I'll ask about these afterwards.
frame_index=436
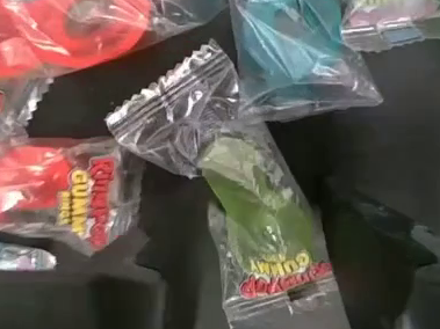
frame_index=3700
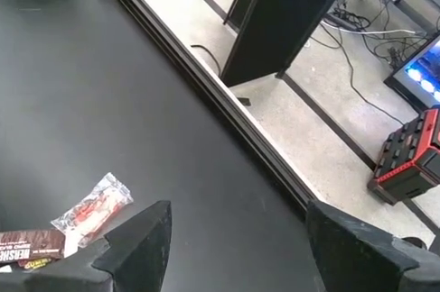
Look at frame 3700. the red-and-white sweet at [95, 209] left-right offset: left by 12.2 centimeters
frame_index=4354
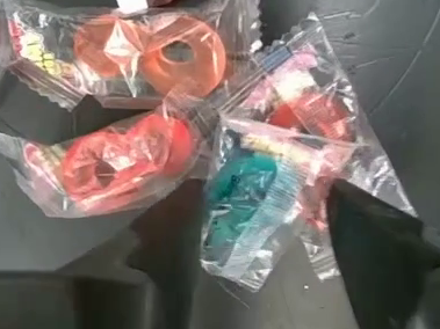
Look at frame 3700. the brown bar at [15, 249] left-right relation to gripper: left
